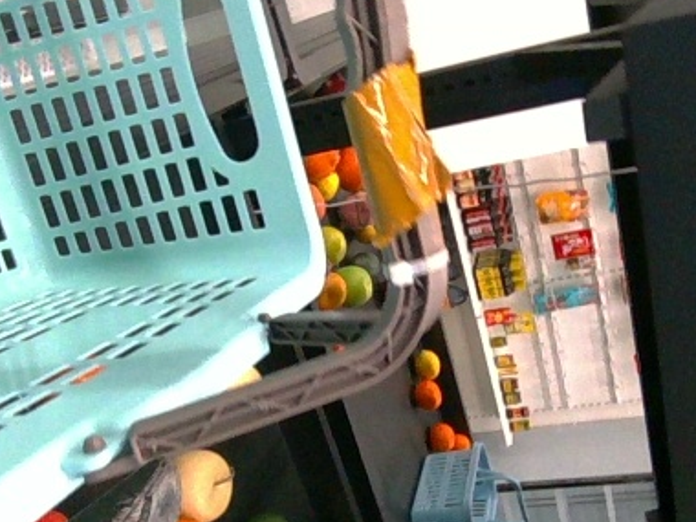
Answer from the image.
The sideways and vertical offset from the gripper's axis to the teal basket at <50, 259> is 236 mm left and 126 mm down.
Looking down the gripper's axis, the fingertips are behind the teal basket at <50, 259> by 355 mm.
